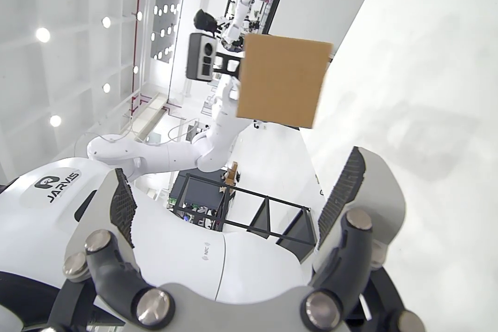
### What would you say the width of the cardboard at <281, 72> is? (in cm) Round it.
Around 8 cm

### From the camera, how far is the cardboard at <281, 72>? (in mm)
Around 217 mm

